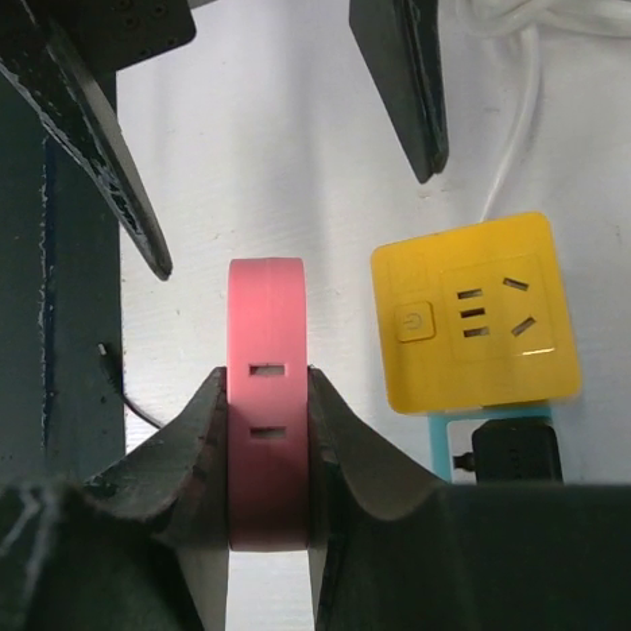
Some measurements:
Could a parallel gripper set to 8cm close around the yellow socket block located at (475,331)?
yes
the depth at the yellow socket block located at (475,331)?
17.6cm.
